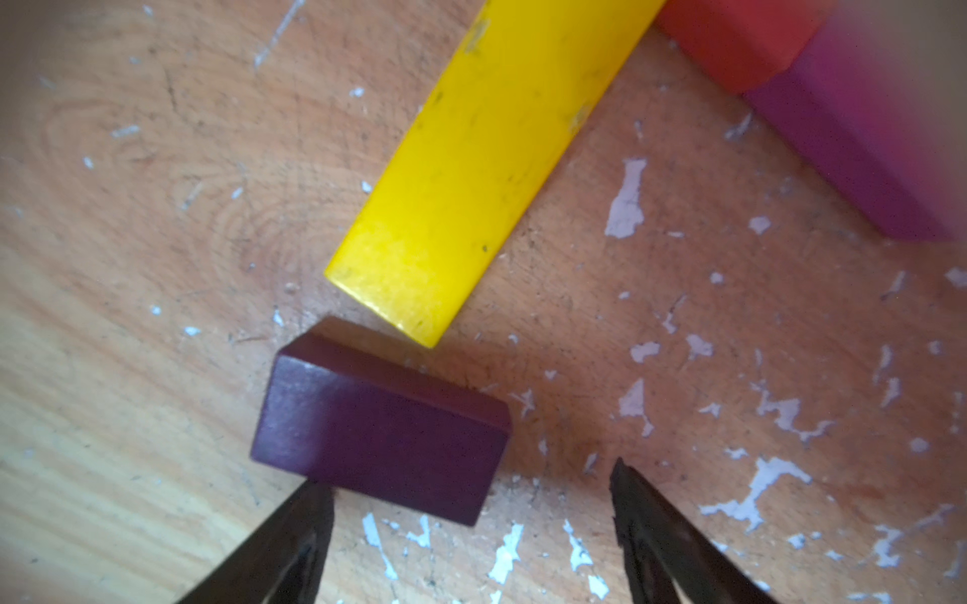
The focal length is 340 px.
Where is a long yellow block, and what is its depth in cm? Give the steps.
Pixel: (542, 53)
Opposite edges: (429, 97), (547, 175)
Size in pixels = √((547 − 429)² + (175 − 97)²) = 141 px
Actual size ≈ 3.0 cm
Distance from the camera = focal length × actual size ÷ size in pixels = 340 × 3.0 ÷ 141 = 7.2 cm
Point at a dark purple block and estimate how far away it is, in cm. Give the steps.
Pixel: (364, 424)
Opposite edges: (267, 391), (496, 467)
Size in pixels = √((496 − 267)² + (467 − 391)²) = 241 px
Actual size ≈ 5.8 cm
Distance from the camera = focal length × actual size ÷ size in pixels = 340 × 5.8 ÷ 241 = 8.2 cm
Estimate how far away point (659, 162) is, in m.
0.091
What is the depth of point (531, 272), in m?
0.094
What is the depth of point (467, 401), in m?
0.090
